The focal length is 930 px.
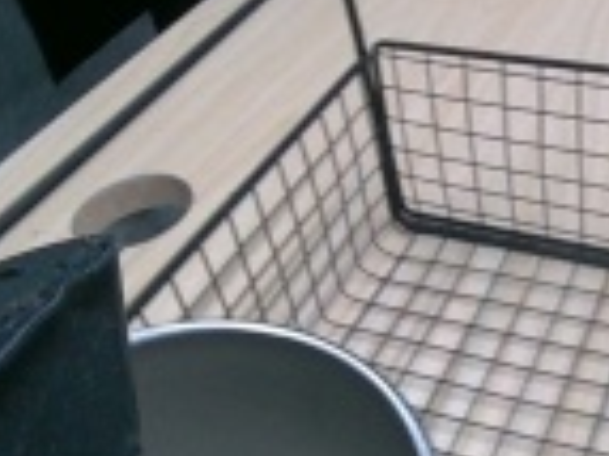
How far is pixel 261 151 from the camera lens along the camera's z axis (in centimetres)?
42.2

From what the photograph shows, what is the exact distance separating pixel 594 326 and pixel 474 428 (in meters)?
0.06

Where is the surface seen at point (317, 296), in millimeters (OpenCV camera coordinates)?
(6, 24, 336)

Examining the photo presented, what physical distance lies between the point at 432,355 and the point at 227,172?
0.492ft

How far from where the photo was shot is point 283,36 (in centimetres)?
50.7

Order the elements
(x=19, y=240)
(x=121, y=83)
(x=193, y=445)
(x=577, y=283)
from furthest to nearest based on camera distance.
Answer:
1. (x=121, y=83)
2. (x=19, y=240)
3. (x=577, y=283)
4. (x=193, y=445)

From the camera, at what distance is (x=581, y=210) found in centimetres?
31.3

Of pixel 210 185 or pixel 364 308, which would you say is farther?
pixel 210 185

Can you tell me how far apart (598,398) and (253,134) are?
21.7cm

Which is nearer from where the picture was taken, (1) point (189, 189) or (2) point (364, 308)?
(2) point (364, 308)

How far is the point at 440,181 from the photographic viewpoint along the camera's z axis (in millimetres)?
377

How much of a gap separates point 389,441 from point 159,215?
0.863ft

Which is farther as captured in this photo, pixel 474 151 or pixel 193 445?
pixel 474 151

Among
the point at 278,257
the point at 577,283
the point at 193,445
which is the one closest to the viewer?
the point at 193,445

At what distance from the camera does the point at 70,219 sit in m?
0.41

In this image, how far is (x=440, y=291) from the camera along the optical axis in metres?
0.33

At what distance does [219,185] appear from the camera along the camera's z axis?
16.13 inches

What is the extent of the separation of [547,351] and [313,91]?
207mm

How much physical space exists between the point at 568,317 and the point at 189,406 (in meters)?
0.17

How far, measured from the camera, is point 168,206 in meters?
0.41

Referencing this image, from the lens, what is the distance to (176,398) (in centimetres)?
17.4

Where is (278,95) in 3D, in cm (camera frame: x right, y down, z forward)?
(-1.1, -6.4, 45.7)

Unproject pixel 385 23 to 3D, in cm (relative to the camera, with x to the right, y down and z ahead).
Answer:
(4.4, -11.0, 49.6)
